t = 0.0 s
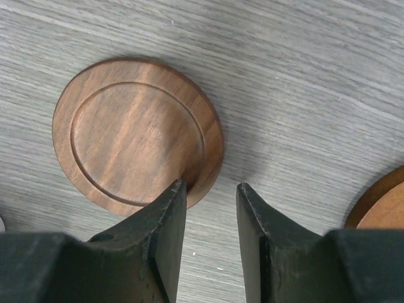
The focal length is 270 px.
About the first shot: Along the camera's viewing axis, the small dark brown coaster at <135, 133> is 14.0 cm out.
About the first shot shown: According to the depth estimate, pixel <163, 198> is 11.4 cm from the camera.
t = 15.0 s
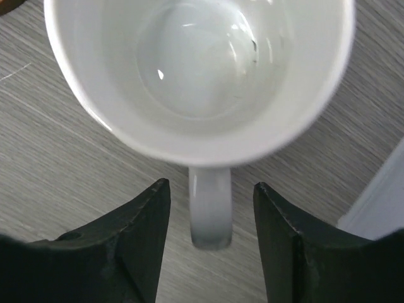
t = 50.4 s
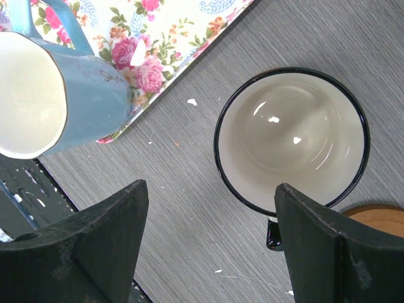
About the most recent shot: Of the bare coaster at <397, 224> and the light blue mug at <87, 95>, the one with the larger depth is the bare coaster.
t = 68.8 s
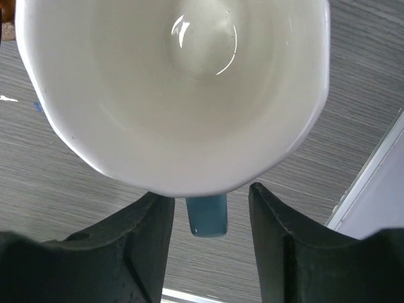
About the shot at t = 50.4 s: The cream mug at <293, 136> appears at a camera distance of 24.6 cm.
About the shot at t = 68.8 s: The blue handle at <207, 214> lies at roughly 11.3 cm from the camera.
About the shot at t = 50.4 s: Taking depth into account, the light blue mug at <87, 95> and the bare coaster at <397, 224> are 27.9 cm apart.
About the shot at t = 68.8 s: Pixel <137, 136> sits 8.6 cm from the camera.
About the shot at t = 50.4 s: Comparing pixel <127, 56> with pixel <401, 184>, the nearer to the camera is pixel <401, 184>.
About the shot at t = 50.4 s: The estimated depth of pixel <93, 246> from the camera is 8.6 cm.
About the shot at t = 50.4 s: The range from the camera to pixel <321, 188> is 17.1 cm.
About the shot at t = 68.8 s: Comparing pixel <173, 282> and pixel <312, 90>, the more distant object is pixel <173, 282>.
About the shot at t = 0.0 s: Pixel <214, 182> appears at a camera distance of 14.8 cm.
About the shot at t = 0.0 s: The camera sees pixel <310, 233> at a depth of 7.6 cm.
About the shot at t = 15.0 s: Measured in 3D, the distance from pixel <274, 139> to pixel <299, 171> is 11.7 cm.
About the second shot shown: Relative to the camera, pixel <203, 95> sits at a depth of 16.1 cm.
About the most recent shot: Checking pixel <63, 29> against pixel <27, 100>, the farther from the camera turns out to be pixel <27, 100>.
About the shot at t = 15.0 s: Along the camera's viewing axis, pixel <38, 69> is 16.6 cm out.
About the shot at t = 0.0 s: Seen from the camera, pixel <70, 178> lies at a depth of 15.4 cm.
